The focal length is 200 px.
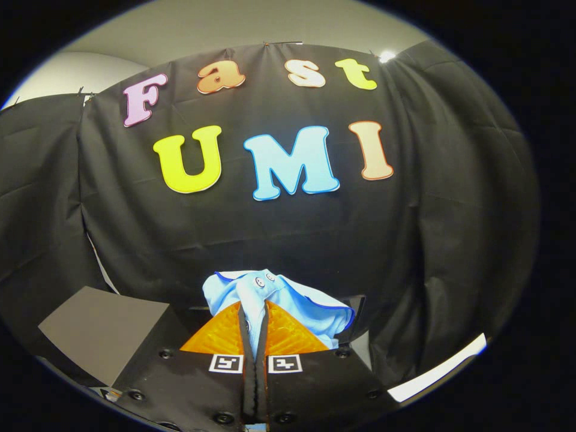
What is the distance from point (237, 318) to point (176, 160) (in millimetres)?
862

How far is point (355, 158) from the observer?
2.534 ft

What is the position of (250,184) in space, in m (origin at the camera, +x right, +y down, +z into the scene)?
(-0.152, -0.150, 0.790)

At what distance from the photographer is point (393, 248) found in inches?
34.40

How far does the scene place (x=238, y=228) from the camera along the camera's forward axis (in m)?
0.819

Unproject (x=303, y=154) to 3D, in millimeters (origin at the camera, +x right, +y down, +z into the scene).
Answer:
(68, -285, 763)

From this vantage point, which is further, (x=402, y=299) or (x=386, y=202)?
(x=402, y=299)

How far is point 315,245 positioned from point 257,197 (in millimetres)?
342

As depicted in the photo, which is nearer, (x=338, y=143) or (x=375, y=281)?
(x=338, y=143)

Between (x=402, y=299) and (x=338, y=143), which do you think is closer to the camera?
(x=338, y=143)

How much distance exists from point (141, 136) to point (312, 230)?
94.6cm

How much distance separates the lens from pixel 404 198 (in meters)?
0.820

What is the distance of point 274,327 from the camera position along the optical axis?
3.72 inches

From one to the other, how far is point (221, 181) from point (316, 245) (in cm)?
51.2

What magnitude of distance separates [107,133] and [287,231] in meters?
1.072

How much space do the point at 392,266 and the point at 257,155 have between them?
89.7 cm

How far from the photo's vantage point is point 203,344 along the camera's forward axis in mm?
70

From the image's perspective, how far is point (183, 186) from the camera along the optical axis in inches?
30.23

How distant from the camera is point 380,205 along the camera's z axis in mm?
818

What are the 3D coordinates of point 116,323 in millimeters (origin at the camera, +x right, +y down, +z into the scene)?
(-375, 280, 244)

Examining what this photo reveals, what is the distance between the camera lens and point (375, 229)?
840 millimetres
